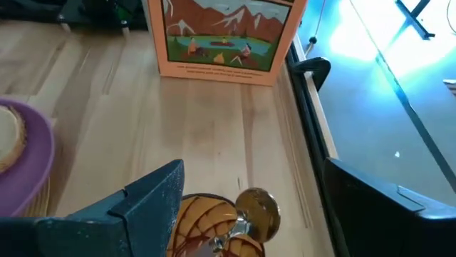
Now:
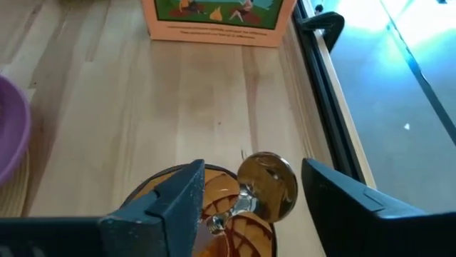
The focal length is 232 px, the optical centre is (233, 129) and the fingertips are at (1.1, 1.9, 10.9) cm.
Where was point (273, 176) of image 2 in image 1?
[262, 207]
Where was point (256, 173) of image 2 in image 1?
[250, 204]
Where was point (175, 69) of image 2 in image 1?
[181, 103]
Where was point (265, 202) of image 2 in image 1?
[256, 226]
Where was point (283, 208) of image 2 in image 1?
[270, 231]
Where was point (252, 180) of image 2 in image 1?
[247, 208]
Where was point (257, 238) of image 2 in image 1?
[250, 256]
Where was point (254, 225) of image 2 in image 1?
[247, 245]
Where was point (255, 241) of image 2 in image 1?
out of view
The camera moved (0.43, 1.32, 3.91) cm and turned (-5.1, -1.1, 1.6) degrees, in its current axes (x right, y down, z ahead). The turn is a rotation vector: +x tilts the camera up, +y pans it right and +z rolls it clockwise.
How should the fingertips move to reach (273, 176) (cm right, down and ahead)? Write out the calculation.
Match in image 1: (262, 207)
Lens distortion: small
With the camera's turn undone = (262, 207) rotated by (5.1, 1.1, -1.6) degrees = (268, 184)
Parallax in y = 184 - 176 = 8 px, too small to triangulate
Depth by eye ≈ 10.6 cm
Right of the camera = (x - centre x) * depth / focal length = (273 - 233) * 10.6 / 232 = 1.8 cm
Down from the camera = (y - centre y) * depth / focal length = (176 - 129) * 10.6 / 232 = 2.1 cm
From the fingertips = (right, down, depth) - fingertips = (1.8, 2.1, 10.6) - (1.1, 1.9, 10.9) = (0.7, 0.2, -0.3) cm
Between the fingers? yes
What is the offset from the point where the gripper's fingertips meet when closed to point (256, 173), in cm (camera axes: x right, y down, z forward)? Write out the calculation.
Match in image 1: (250, 204)
Lens distortion: small
With the camera's turn undone = (250, 204) rotated by (5.1, 1.1, -1.6) degrees = (256, 181)
Parallax in y = 181 - 173 = 8 px, too small to triangulate
Depth by eye ≈ 11.3 cm
Right of the camera = (x - centre x) * depth / focal length = (256 - 233) * 11.3 / 232 = 1.1 cm
Down from the camera = (y - centre y) * depth / focal length = (173 - 129) * 11.3 / 232 = 2.1 cm
From the fingertips = (right, down, depth) - fingertips = (1.1, 2.1, 11.3) - (1.1, 1.9, 10.9) = (0.0, 0.2, 0.4) cm
Between the fingers? yes
